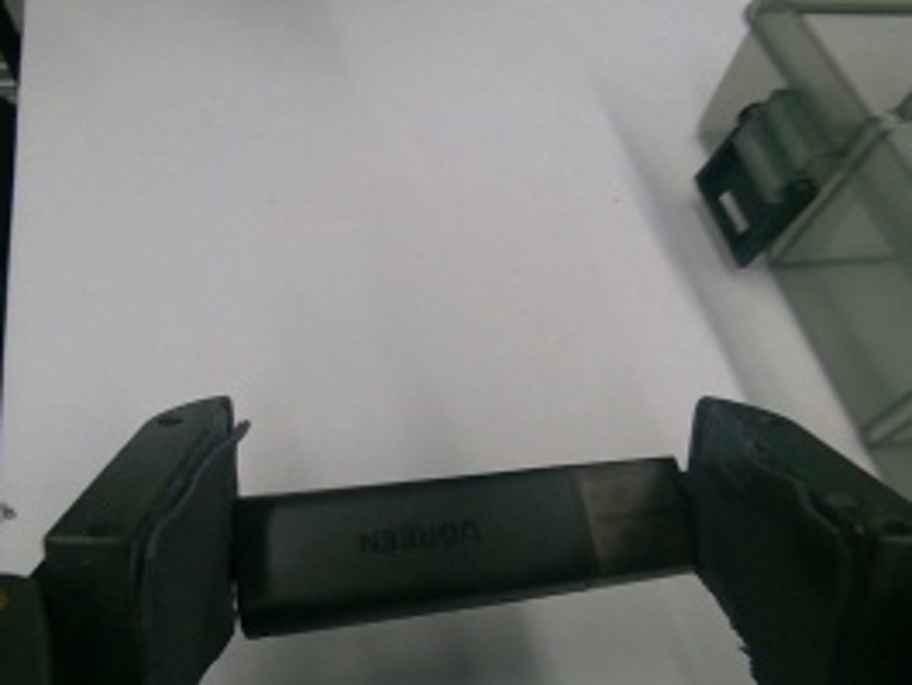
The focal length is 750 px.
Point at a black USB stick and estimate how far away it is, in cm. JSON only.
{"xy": [380, 552], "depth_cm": 8.2}
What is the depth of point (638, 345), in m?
0.162
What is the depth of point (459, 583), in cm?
8.2
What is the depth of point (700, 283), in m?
0.173
